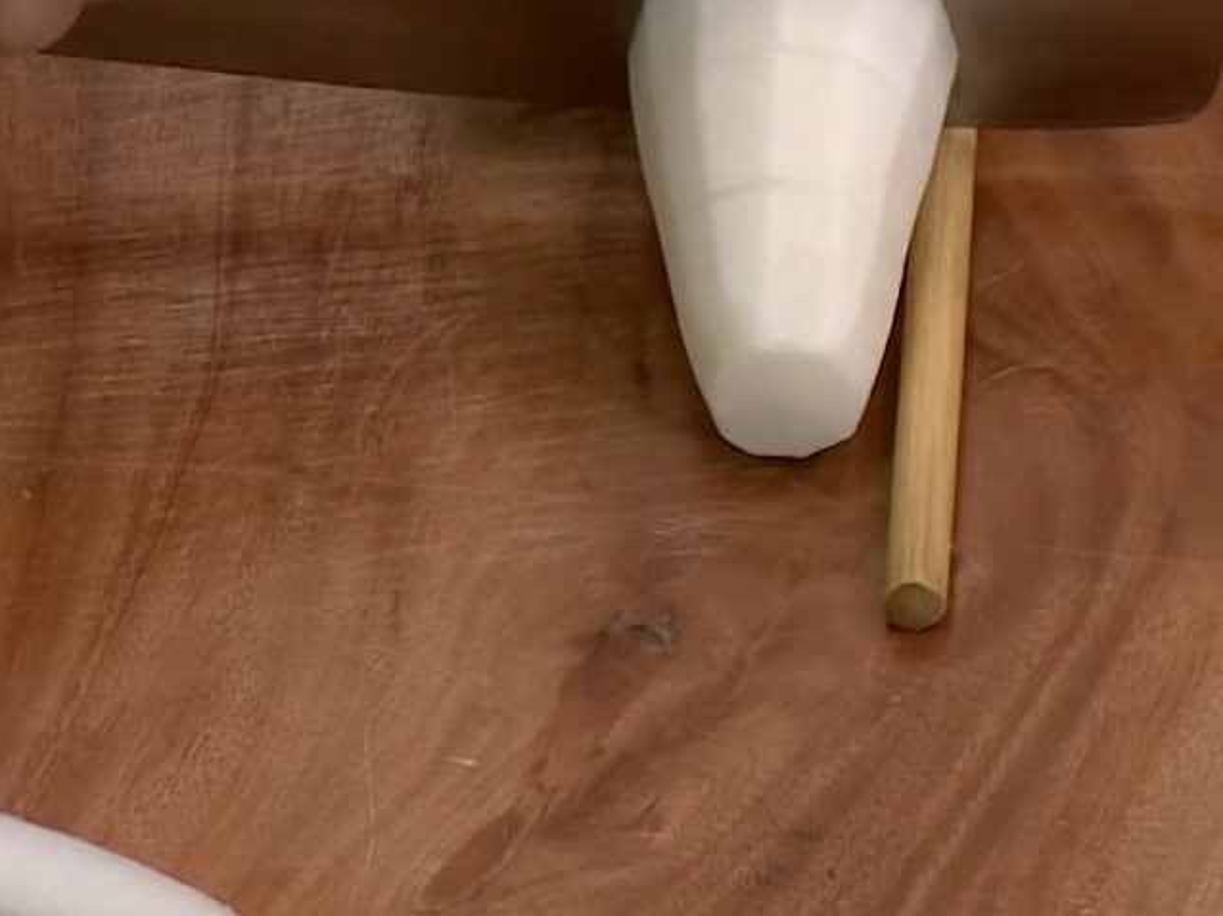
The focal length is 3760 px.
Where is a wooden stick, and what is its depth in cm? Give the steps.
Pixel: (930, 389)
Endpoints: (911, 627), (953, 129)
Size in the image = sqrt((953 - 911)^2 + (627 - 129)^2) = 500 px
Physical size ≈ 6.4 cm
Distance = focal length * physical size / size in the image = 3760 * 6.4 / 500 = 48.1 cm
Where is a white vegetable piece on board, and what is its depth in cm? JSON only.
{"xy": [792, 98], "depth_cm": 47.3}
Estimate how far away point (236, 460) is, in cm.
48.9
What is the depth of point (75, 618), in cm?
47.7
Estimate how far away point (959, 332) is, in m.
0.49
